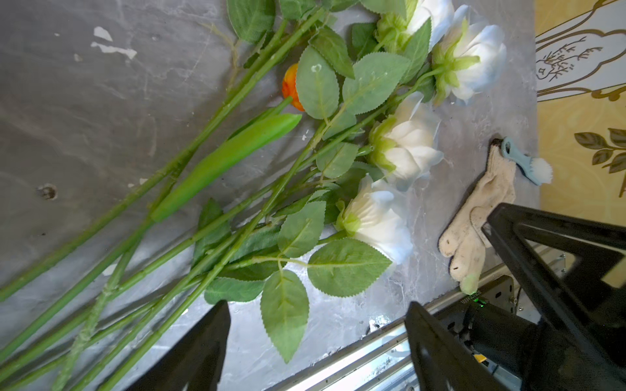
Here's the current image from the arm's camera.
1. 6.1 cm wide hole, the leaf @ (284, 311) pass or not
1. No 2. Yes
2
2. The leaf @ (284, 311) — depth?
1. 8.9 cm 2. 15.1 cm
2
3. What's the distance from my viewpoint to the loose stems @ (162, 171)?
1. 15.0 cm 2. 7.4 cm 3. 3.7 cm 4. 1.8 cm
1
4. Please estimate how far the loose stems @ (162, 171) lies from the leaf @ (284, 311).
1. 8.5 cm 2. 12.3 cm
2
